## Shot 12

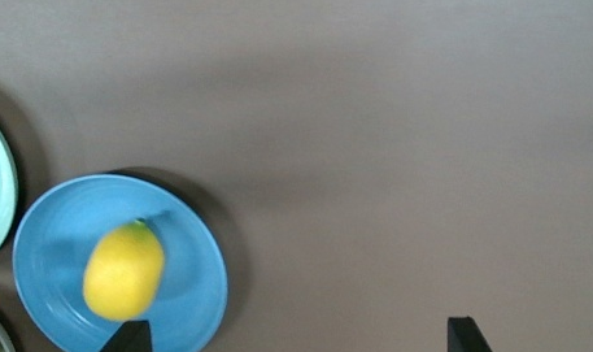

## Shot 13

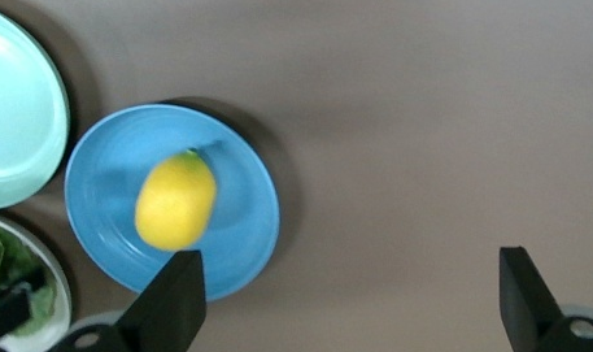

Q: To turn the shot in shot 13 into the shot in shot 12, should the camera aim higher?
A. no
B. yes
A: B
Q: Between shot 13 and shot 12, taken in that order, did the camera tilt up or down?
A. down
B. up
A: B
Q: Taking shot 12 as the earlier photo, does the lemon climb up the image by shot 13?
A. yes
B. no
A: A
